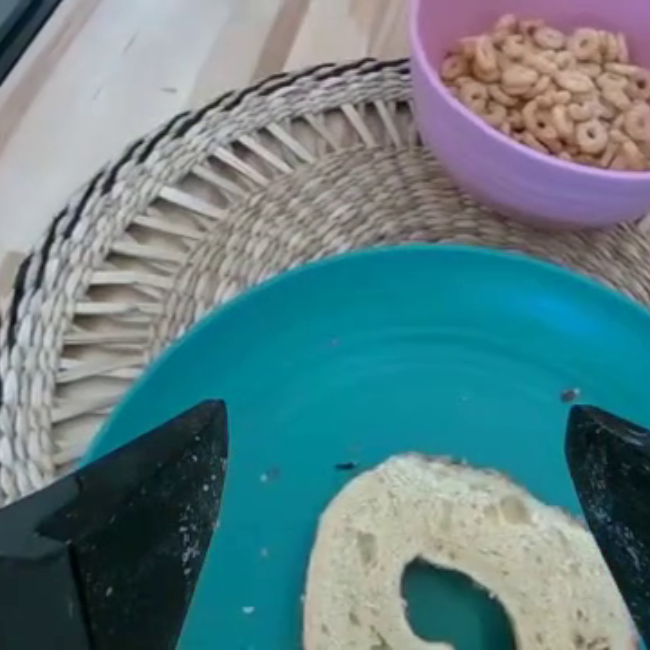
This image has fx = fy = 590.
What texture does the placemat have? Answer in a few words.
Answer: Woven, like braided straw
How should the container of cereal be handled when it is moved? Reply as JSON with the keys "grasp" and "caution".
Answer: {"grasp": "hold it by the rim or sides", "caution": "keep it level and move slowly so the cereal does not spill"}
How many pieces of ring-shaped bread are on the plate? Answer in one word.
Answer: One
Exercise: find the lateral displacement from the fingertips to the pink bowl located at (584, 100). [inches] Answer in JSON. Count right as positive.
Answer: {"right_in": 3.9}
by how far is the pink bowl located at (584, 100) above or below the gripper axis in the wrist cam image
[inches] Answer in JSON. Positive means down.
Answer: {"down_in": -2.3}
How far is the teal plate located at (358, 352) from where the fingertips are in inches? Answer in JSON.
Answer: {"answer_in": 5.0}
